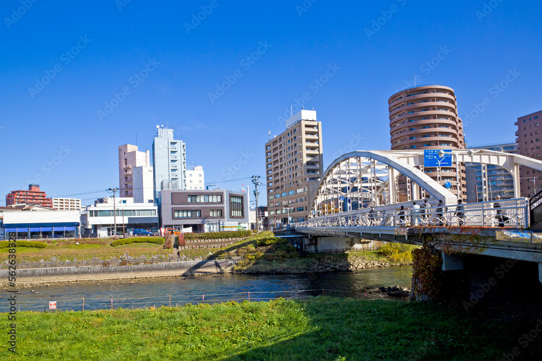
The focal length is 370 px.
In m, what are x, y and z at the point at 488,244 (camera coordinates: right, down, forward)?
(8.00, 2.35, 13.74)

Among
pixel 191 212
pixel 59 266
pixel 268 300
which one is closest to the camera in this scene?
pixel 268 300

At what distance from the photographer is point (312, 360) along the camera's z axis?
1247cm

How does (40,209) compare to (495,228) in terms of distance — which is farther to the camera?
(40,209)

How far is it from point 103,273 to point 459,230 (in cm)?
3952

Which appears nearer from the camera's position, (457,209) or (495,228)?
(495,228)

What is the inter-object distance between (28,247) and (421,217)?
5202 centimetres

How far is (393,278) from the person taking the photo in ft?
121

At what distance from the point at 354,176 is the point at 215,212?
103 ft

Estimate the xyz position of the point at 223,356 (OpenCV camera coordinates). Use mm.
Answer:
(-1657, 6175, 13062)

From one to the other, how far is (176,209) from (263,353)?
60832 millimetres

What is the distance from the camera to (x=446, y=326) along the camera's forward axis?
1452 cm

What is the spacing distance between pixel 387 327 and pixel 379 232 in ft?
29.2

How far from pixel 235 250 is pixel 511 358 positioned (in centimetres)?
4159

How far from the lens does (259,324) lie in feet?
53.8

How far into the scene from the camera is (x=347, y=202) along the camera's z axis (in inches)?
2127

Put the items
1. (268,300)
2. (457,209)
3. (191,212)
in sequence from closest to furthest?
1. (457,209)
2. (268,300)
3. (191,212)

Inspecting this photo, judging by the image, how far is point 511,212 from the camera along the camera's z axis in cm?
1574

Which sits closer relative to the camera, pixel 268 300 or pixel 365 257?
pixel 268 300

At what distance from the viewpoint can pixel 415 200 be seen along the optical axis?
25109 mm

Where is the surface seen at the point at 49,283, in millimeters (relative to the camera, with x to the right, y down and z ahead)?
(-24383, 11313, 41062)

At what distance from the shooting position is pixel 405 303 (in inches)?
733

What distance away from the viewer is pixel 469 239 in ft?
48.9
